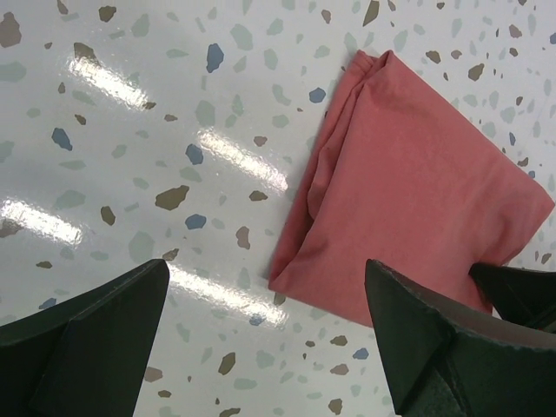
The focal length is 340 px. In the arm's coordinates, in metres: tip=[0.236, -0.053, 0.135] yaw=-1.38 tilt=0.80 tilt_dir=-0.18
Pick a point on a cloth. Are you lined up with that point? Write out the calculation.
Cloth: at (406, 188)
Going straight down, the gripper lands at: (214, 225)
Gap right in the image ≈ 0.173 m
Gap up in the image ≈ 0.028 m
Image right, in the arm's axes = (cos(yaw), sin(yaw)) = (cos(-1.38), sin(-1.38)) = (0.190, -0.982)
Image up, in the arm's axes = (-sin(yaw), cos(yaw)) = (0.982, 0.190)
Move = gap right · image right + gap up · image up = 0.173 · (0.190, -0.982) + 0.028 · (0.982, 0.190) = (0.060, -0.165) m
New position = tip + move = (0.236, -0.053) + (0.060, -0.165) = (0.296, -0.218) m
Distance to move = √(0.060² + (-0.165)²) = 0.176 m
Lined up (within 0.02 m)? 0.176 ≥ 0.02, so no
